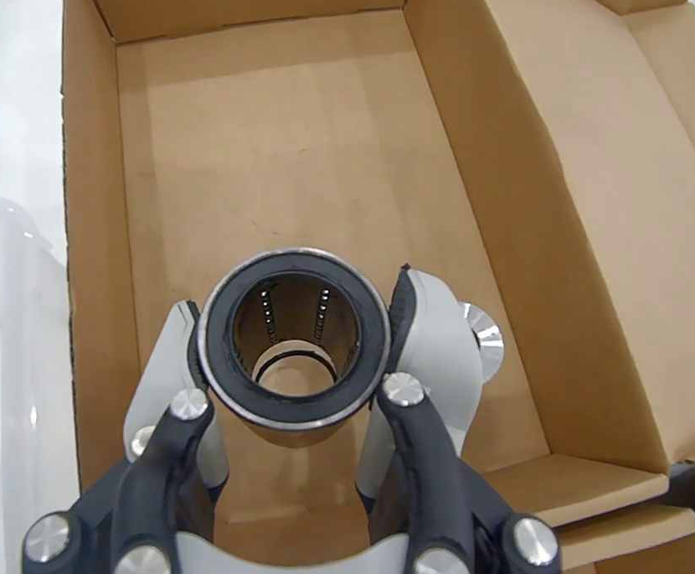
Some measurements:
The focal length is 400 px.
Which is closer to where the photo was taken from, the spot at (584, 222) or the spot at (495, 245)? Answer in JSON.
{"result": "spot at (584, 222)"}

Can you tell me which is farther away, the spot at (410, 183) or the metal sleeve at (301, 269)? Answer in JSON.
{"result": "spot at (410, 183)"}

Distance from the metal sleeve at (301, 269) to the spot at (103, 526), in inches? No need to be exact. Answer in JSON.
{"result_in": 3}

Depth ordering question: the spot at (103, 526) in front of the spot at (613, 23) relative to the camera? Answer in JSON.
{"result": true}

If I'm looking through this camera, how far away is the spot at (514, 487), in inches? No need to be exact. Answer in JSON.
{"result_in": 7}

